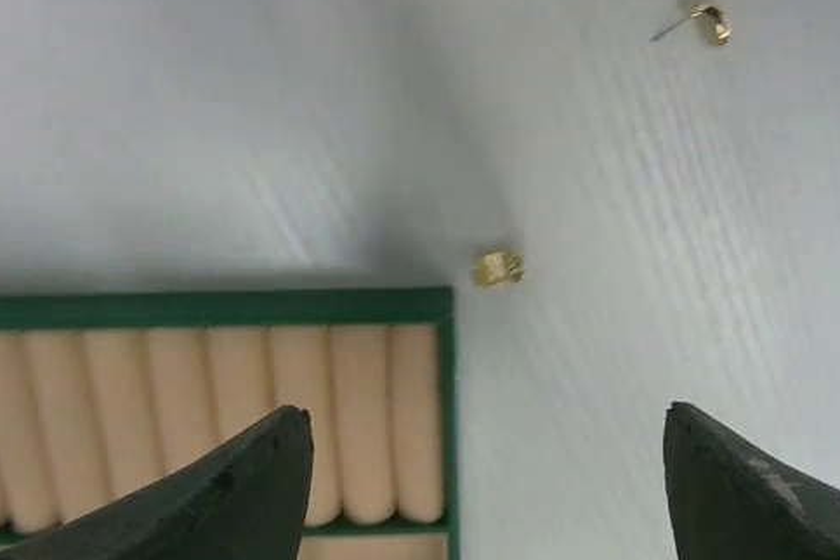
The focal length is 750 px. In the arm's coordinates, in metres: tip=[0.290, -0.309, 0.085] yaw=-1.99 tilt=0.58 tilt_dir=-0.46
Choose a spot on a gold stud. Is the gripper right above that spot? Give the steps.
Gold stud: at (500, 264)
Where the gripper would land: (478, 314)
Offset right in the picture ≈ 0.006 m
Offset up in the picture ≈ 0.015 m
Picture right, in the arm's axes = (cos(yaw), sin(yaw)) = (cos(-1.99), sin(-1.99)) = (-0.407, -0.913)
Picture up, in the arm's axes = (-sin(yaw), cos(yaw)) = (0.913, -0.407)
Move = offset right × picture right + offset up × picture up = 0.006 × (-0.407, -0.913) + 0.015 × (0.913, -0.407) = (0.011, -0.012) m
Target = tip + move = (0.290, -0.309) + (0.011, -0.012) = (0.301, -0.321) m
Length of the move = √(0.011² + (-0.012)²) = 0.016 m
Lined up (within 0.02 m)? 0.016 < 0.02, so yes
